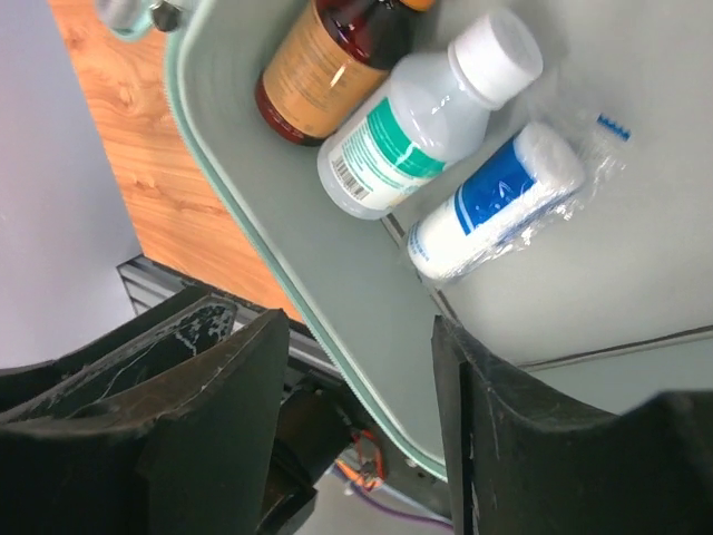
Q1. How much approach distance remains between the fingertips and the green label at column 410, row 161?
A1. roughly 7.0cm

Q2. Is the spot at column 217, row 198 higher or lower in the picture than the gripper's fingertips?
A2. higher

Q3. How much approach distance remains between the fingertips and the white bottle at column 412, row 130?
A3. roughly 7.1cm

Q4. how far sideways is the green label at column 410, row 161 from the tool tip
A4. right by 1.9cm

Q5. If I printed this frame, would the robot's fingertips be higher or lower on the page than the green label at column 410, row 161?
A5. lower

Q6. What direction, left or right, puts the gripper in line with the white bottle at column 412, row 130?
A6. right

